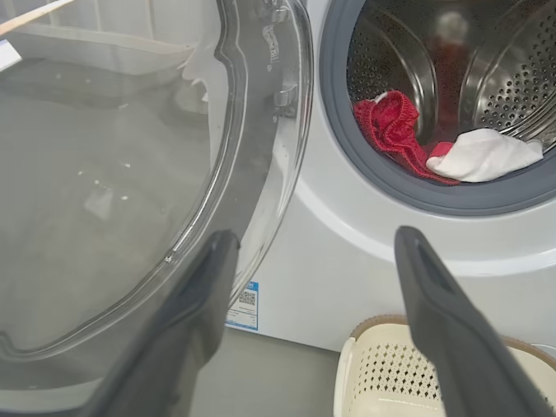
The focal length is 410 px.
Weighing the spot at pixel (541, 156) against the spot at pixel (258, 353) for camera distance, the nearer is the spot at pixel (541, 156).
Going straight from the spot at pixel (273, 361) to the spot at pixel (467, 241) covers 34.7 cm.
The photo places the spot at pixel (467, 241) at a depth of 48.1 cm.
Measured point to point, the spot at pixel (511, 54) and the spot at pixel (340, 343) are 54.7 cm apart.
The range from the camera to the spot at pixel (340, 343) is 62.4 cm.
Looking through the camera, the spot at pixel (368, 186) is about 48.3 cm away.
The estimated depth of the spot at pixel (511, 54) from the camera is 62.0 cm.
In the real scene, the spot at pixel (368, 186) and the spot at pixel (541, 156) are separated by 20.2 cm, point to point.
